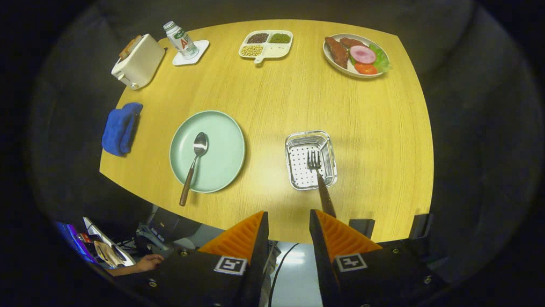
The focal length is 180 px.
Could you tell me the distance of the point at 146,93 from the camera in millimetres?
516

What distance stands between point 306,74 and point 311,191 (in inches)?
13.26

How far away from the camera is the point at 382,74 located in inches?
15.02

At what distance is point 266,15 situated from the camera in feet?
1.63

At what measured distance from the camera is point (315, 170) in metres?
0.35

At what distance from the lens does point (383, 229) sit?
0.983 ft

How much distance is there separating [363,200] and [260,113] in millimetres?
327

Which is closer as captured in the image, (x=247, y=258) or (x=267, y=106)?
(x=247, y=258)

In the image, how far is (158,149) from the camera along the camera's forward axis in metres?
0.44

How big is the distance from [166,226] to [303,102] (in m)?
1.04

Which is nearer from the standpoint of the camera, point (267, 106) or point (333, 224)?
point (333, 224)

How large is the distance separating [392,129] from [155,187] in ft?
2.13

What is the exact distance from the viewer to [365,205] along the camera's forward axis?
0.32m

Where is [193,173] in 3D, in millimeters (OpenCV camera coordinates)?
(-194, 58, 401)

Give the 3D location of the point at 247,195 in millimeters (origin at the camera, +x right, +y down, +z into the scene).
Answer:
(-55, 106, 373)

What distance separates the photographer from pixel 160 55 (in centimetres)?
52.6

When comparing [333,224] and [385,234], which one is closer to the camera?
[333,224]
